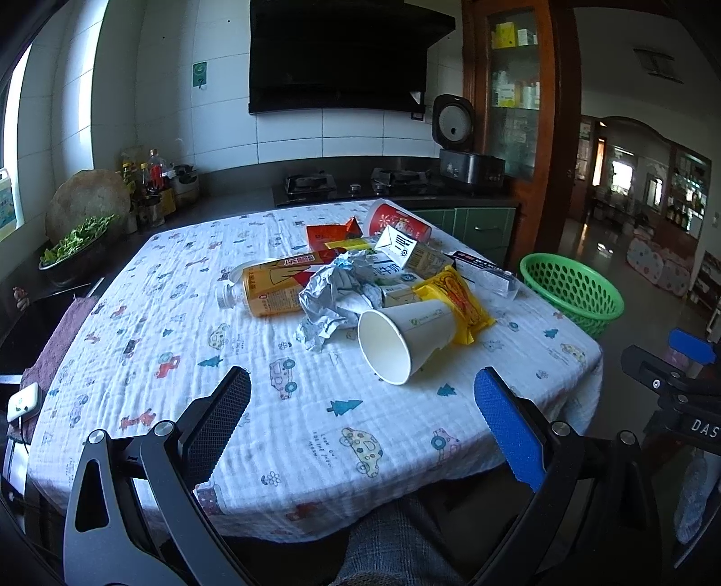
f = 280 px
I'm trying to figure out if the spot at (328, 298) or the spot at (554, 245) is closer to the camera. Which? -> the spot at (328, 298)
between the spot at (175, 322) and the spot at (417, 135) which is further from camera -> the spot at (417, 135)
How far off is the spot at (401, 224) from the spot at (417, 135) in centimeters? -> about 118.4 centimeters
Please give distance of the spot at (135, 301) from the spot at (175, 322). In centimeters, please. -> about 14.4 centimeters
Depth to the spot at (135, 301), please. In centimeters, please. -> about 37.3 centimeters
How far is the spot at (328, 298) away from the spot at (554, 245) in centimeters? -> about 144.8 centimeters
